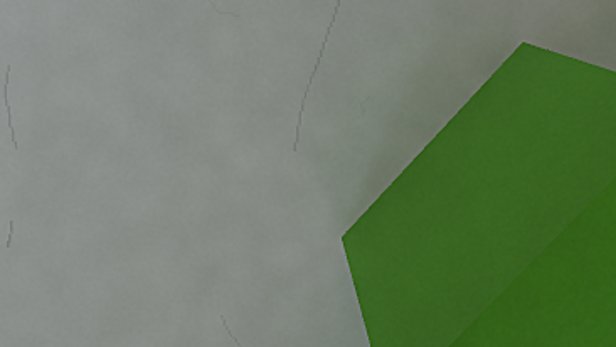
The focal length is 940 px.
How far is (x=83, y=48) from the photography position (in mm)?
187

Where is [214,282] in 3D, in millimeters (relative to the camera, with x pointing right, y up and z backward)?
(-20, -23, -200)

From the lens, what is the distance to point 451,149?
179 millimetres

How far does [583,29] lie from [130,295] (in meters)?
0.108

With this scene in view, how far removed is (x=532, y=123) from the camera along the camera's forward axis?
0.154 meters

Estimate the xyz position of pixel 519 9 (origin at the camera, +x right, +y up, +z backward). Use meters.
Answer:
(0.042, 0.033, -0.190)

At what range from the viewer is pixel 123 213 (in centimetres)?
19.5

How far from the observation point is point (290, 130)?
193 millimetres

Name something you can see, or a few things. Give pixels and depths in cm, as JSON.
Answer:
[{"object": "block", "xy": [583, 285], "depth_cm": 12.1}]

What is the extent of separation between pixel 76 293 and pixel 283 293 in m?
0.044

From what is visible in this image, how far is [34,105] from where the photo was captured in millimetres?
190

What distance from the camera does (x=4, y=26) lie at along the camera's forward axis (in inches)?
7.31

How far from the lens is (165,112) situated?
7.52 inches

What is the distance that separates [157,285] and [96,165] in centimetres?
2.9
